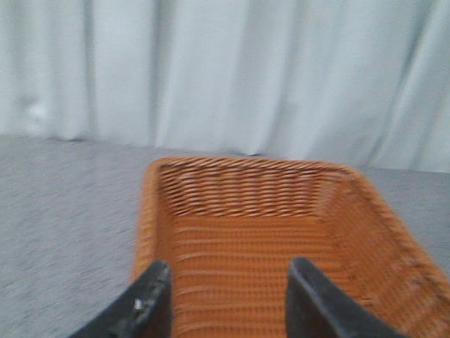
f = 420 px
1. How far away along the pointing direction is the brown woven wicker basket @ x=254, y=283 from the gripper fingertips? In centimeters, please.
23.1 cm
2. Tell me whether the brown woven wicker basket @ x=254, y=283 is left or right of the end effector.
right
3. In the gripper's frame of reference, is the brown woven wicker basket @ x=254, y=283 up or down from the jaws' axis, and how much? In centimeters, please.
14.3 cm down
